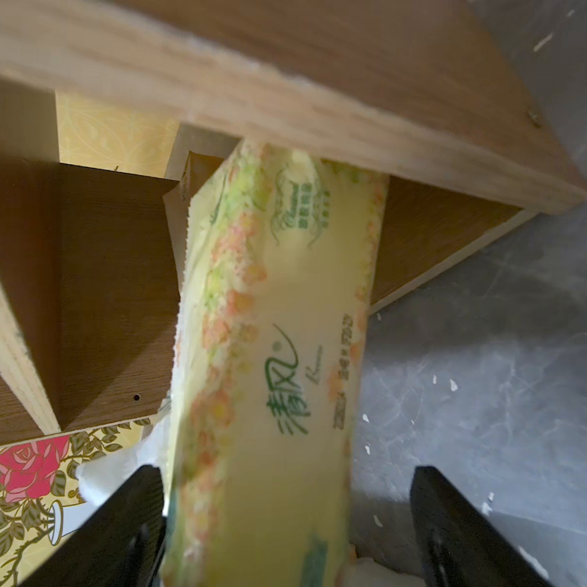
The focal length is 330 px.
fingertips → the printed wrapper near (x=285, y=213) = 7 centimeters.
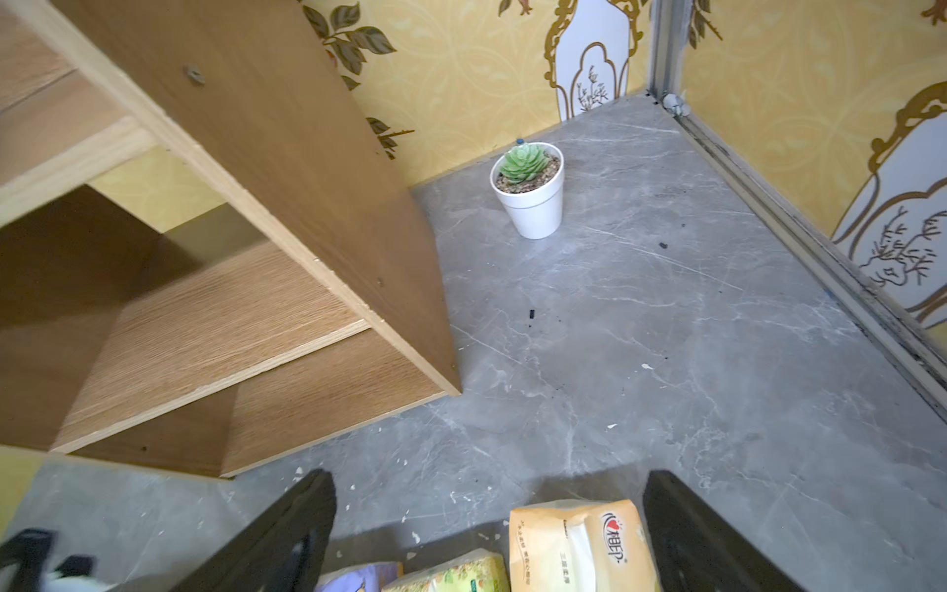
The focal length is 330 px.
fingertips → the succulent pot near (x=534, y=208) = 36 centimeters.
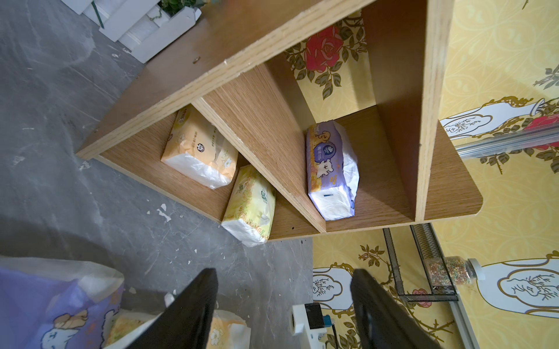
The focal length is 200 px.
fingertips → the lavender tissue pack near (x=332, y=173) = 21 centimeters.
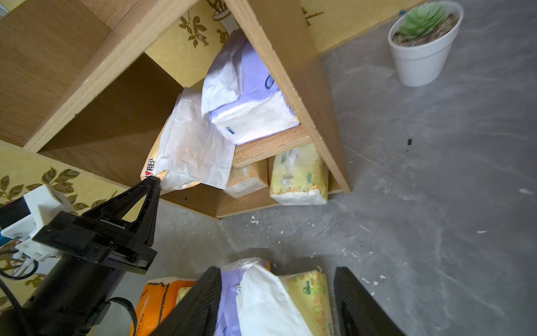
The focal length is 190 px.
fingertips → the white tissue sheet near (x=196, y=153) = 19 centimeters.
